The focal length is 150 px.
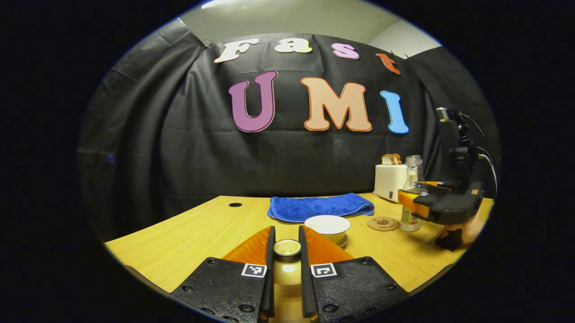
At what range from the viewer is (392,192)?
427 mm

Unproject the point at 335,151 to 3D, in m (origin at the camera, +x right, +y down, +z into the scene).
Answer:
(0.215, -0.065, 0.615)

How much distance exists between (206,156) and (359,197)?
692mm

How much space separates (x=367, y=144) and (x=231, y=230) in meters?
0.659

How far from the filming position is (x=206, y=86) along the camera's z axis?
60.9 cm

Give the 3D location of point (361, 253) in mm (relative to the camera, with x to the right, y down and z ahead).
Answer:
(130, 178, 181)

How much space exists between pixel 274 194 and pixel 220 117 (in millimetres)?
513

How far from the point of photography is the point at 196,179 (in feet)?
1.956

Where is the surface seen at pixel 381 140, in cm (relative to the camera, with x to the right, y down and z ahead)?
(46.2, -13.3, 58.7)

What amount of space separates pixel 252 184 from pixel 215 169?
0.199 meters

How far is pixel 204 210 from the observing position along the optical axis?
0.409m

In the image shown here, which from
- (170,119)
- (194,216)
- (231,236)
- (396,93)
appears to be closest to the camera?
(231,236)

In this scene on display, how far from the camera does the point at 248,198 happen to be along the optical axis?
0.629 metres

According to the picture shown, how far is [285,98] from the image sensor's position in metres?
0.609

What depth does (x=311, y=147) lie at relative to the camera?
620 millimetres

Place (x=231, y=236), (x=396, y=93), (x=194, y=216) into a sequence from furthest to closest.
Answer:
(x=396, y=93)
(x=194, y=216)
(x=231, y=236)

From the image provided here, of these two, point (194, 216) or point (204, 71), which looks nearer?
point (194, 216)

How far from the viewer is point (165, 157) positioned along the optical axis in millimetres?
476

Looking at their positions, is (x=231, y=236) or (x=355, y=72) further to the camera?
(x=355, y=72)

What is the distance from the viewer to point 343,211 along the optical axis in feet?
1.201

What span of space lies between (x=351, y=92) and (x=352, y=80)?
0.104 m

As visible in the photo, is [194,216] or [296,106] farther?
[296,106]

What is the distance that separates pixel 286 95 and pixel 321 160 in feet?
1.261
